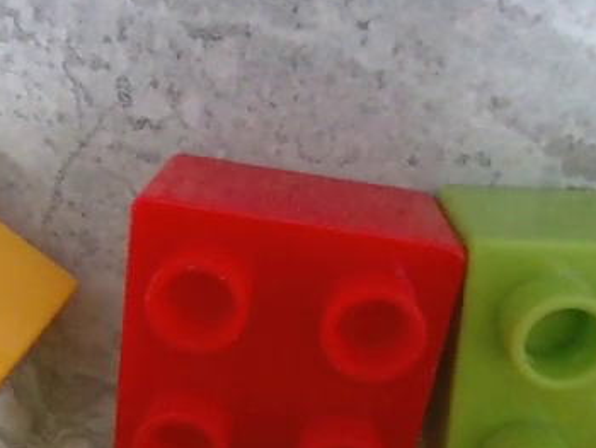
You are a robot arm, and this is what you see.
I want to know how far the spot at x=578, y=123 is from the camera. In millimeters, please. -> 76
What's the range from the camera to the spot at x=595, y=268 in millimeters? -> 62
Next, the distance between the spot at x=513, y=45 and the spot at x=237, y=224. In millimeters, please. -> 37
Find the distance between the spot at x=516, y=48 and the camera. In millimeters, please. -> 74
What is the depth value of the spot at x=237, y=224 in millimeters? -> 62
